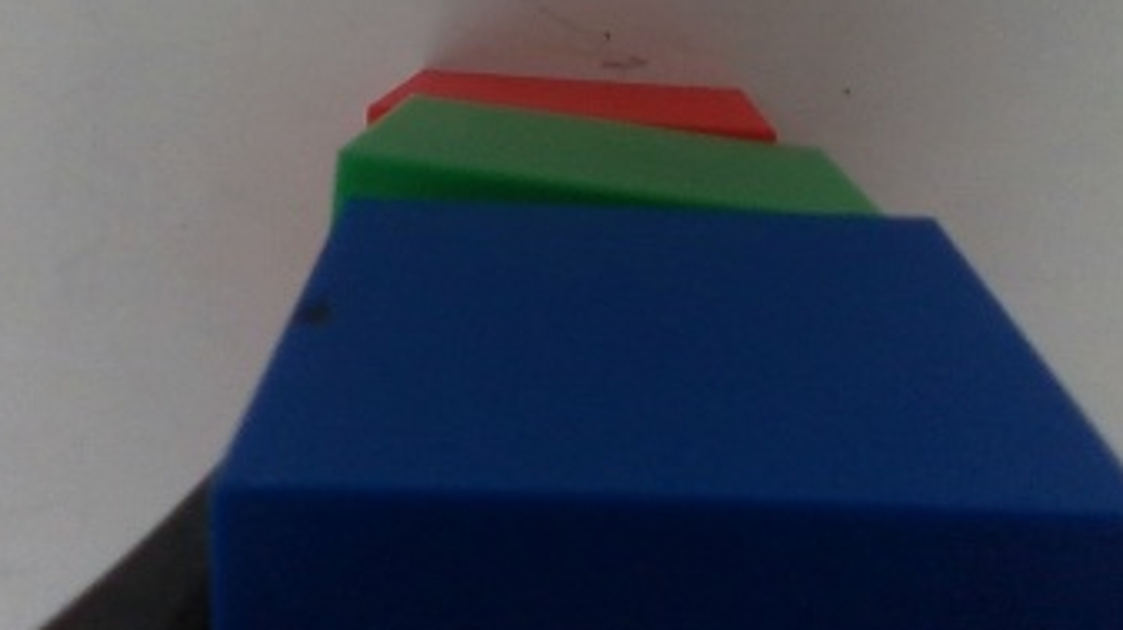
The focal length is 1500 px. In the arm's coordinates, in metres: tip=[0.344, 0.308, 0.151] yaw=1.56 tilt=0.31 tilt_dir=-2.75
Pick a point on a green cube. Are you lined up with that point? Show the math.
Green cube: at (601, 168)
Spot straight below the gripper: (634, 558)
Offset right in the picture ≈ -0.006 m
Offset up in the picture ≈ 0.028 m
Picture right, in the arm's axes = (cos(yaw), sin(yaw)) = (cos(1.56), sin(1.56)) = (0.011, 1.000)
Picture up, in the arm's axes = (-sin(yaw), cos(yaw)) = (-1.000, 0.011)
Move = offset right × picture right + offset up × picture up = -0.006 × (0.011, 1.000) + 0.028 × (-1.000, 0.011) = (-0.028, -0.006) m
Target = tip + move = (0.344, 0.308) + (-0.028, -0.006) = (0.316, 0.302) m
Length of the move = √((-0.028)² + (-0.006)²) = 0.029 m
Lined up (within 0.02 m)? 0.029 ≥ 0.02, so no
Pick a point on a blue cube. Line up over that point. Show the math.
Blue cube: at (671, 495)
Spot straight below the gripper: (634, 558)
Offset right in the picture ≈ 0.004 m
Offset up in the picture ≈ 0.014 m
Picture right, in the arm's axes = (cos(yaw), sin(yaw)) = (cos(1.56), sin(1.56)) = (0.011, 1.000)
Picture up, in the arm's axes = (-sin(yaw), cos(yaw)) = (-1.000, 0.011)
Move = offset right × picture right + offset up × picture up = 0.004 × (0.011, 1.000) + 0.014 × (-1.000, 0.011) = (-0.014, 0.004) m
Target = tip + move = (0.344, 0.308) + (-0.014, 0.004) = (0.330, 0.312) m
Length of the move = √((-0.014)² + 0.004²) = 0.015 m
Lined up before moving (within 0.02 m)? 0.015 < 0.02, so yes
